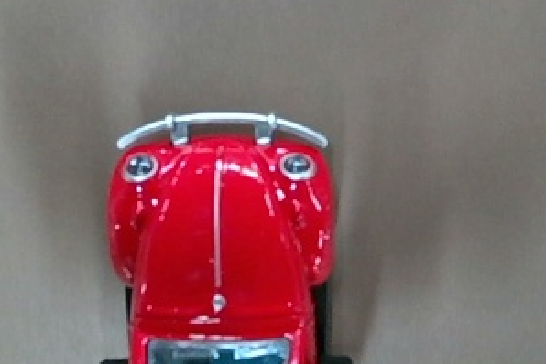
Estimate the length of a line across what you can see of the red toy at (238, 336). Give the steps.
True size ≈ 3.4 cm
Opposite edges: (131, 336), (316, 336)
Size in pixels = 316 − 131 = 185 px
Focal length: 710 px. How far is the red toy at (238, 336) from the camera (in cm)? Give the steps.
Distance = focal length × true size / size in pixels = 710 × 3.4 / 185 = 13.0 cm
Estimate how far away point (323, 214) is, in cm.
13.9
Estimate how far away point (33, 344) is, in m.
0.16
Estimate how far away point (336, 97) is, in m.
0.15
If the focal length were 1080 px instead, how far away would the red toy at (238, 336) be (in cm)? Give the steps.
Distance = focal length × true size / size in pixels = 1080 × 3.4 / 185 = 19.8 cm
